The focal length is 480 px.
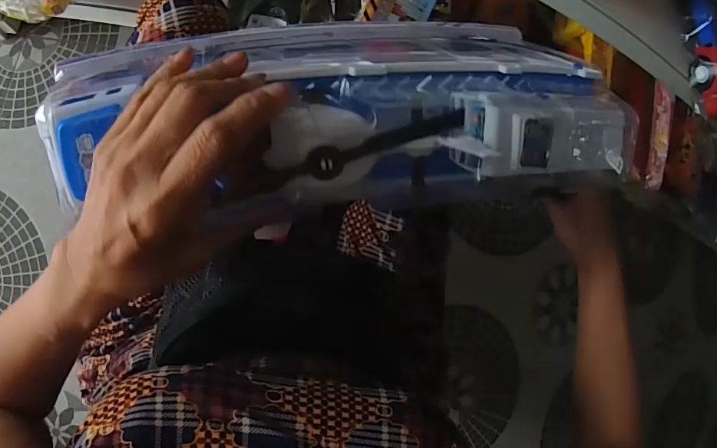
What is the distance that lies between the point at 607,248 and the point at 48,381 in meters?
0.461

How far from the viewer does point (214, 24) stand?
0.381 metres

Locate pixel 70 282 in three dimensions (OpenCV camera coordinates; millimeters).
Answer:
(-152, 30, 218)

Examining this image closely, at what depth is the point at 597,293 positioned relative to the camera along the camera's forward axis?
0.393 m

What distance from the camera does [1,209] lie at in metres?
0.669

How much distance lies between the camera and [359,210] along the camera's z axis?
1.481ft

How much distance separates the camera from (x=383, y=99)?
0.916 ft

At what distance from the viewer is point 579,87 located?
12.28 inches

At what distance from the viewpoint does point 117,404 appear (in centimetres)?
22.2

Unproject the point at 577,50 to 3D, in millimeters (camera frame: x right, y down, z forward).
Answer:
(390, -298, 716)

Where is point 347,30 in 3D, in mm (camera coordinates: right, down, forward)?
(-2, -148, 343)

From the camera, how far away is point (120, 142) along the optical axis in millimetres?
194

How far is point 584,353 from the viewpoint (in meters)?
0.397
